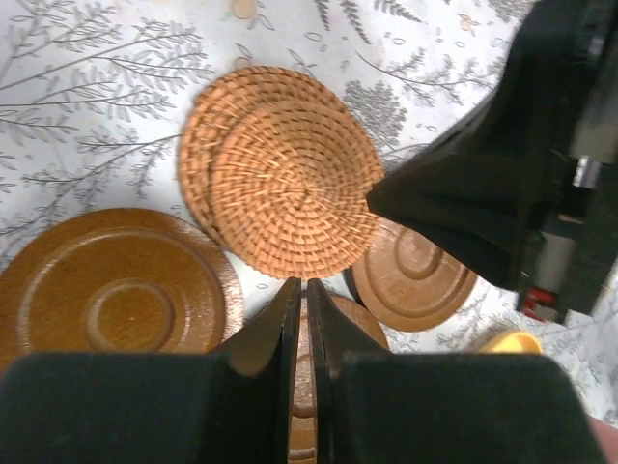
Question: For this image, determine the depth of the spot at <206, 270>. Tell me briefly.
Answer: Roughly 188 millimeters.

Question: Range to the spot at <435, 44>? Answer in a sentence.
Answer: That's 246 millimeters.

Question: What's the camera's distance to the spot at <328, 32>? Tell me briefly.
Answer: Roughly 214 millimeters from the viewpoint.

Question: Can you tell if the spot at <246, 235> is more than 100 millimeters away from the camera? Write 1 for yes and 0 for no.
Answer: 1

Question: Is the spot at <178, 306> further back in the scene than the spot at <373, 43>? Write 1 for yes and 0 for no.
Answer: 0

Question: Estimate the distance from the camera to the spot at <98, 93>. Tell me briefly.
Answer: Looks like 171 millimeters.

Question: How far does the spot at <206, 270> sit from the spot at <435, 44>? Tell me briefly.
Answer: About 205 millimeters.

